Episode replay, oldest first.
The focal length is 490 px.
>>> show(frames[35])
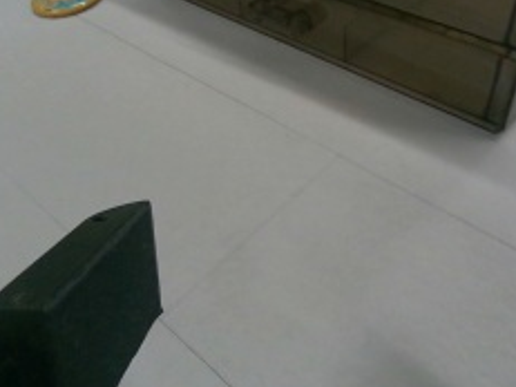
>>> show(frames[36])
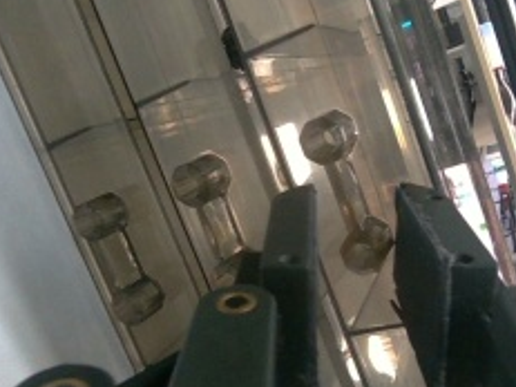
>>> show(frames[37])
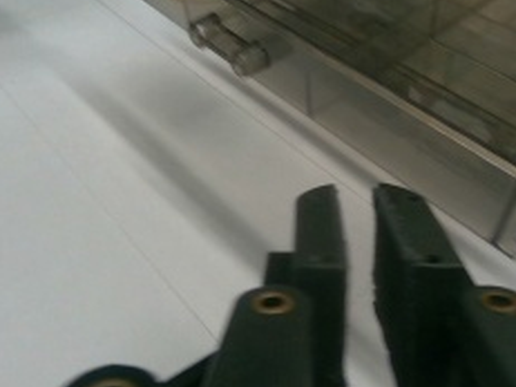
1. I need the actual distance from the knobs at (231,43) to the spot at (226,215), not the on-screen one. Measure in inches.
Approximately 3.3 inches.
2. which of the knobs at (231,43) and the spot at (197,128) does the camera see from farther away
The spot at (197,128) lies farther out.
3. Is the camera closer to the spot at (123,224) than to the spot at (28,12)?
yes
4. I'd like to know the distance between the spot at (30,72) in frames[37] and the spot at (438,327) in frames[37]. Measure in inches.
I get 12.0 inches.
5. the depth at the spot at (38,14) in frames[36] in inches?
Looks like 5.1 inches.
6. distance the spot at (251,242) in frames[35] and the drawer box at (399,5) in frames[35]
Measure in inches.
4.3 inches or so.
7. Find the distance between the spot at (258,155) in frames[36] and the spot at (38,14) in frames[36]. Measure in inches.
I'd say 3.0 inches.
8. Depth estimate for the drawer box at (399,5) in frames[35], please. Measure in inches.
7.4 inches or so.
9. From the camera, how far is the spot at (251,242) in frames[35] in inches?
It's 6.7 inches away.
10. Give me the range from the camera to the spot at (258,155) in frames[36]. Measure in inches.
3.8 inches.
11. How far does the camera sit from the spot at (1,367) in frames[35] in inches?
Around 2.5 inches.
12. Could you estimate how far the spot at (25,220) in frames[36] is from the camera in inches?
Depth: 5.4 inches.
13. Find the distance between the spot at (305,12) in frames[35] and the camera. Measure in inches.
I'd say 8.9 inches.
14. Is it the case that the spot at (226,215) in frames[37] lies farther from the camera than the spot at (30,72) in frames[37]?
no
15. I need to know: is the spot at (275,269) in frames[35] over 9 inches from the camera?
no
